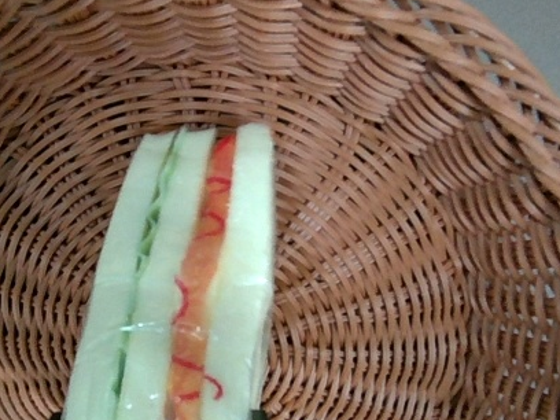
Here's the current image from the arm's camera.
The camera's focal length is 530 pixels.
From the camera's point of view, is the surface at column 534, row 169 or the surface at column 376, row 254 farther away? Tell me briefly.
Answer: The surface at column 376, row 254, I'd say.
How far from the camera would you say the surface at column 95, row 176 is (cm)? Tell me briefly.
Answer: It's about 19.9 cm away.
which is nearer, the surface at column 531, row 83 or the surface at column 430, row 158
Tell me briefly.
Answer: The surface at column 531, row 83 is closest.
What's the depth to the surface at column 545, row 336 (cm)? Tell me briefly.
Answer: It's about 19.2 cm away.
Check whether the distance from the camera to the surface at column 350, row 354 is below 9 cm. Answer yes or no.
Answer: No
